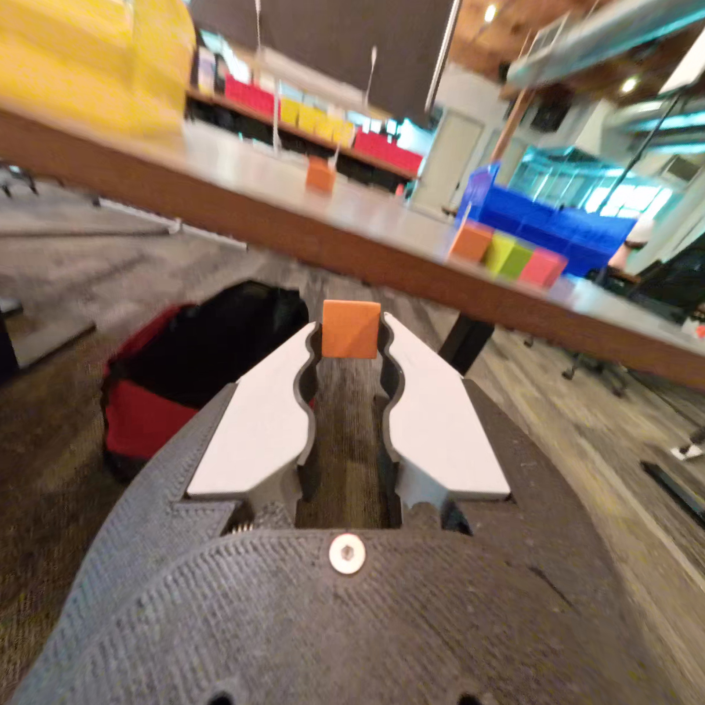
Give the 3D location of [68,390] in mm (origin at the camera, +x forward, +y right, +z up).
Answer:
(757, -726, -97)

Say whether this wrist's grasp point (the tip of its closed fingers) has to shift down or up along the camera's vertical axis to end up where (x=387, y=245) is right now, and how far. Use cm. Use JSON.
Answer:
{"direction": "up", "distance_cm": 5.9}

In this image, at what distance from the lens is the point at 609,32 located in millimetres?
3055

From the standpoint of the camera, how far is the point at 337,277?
2.195m

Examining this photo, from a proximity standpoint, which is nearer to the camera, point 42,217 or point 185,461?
point 185,461

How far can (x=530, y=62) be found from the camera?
4107mm

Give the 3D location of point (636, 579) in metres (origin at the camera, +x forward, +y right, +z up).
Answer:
(0.838, 0.806, -0.643)

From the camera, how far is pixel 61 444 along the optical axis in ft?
2.123

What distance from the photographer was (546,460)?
71 millimetres

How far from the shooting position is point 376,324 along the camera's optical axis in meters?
0.133

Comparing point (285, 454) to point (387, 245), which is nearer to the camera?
point (285, 454)

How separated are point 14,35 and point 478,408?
31.6cm

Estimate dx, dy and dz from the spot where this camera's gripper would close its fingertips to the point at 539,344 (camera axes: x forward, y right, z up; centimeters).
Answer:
(229.9, 154.7, 5.4)

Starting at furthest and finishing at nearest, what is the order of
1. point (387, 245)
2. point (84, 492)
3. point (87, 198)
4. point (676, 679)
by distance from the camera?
point (87, 198), point (676, 679), point (84, 492), point (387, 245)

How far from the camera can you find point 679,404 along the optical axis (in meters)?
2.301

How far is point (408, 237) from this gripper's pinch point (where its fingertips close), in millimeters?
139

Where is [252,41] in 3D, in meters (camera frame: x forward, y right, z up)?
(0.527, -0.179, 0.555)

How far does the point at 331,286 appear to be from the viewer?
6.608ft

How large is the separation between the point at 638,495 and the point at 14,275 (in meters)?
2.480

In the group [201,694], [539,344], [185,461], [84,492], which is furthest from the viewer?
[539,344]

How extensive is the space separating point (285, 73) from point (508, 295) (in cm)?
61.3

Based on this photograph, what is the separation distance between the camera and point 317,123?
1.676 metres

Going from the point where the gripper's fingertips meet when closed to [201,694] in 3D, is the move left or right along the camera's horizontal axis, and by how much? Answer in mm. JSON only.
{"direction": "left", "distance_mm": 19}

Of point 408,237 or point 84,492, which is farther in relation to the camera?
point 84,492

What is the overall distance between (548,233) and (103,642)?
549 mm

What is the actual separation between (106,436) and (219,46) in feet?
9.141

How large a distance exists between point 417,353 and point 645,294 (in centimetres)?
240.1
